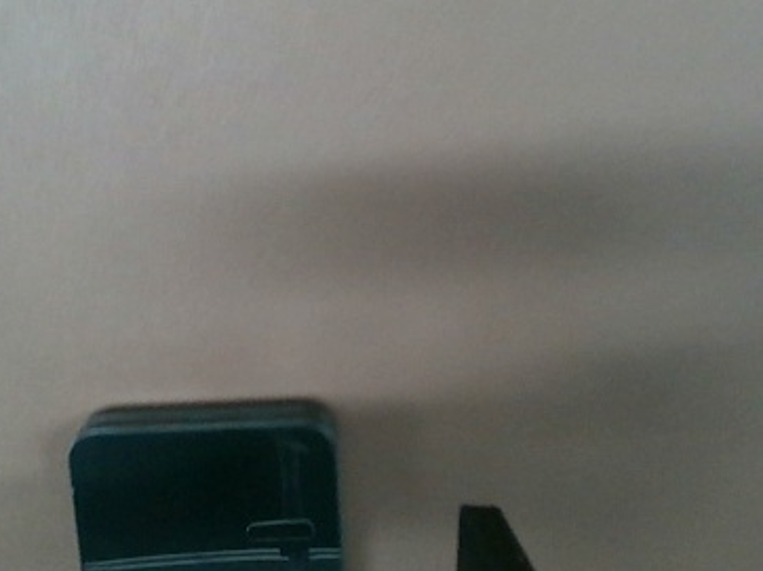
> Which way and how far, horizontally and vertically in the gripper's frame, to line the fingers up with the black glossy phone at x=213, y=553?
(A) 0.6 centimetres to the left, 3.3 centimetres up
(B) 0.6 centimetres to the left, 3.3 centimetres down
B
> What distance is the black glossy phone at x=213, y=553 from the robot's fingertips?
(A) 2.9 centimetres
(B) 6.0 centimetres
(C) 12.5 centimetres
B
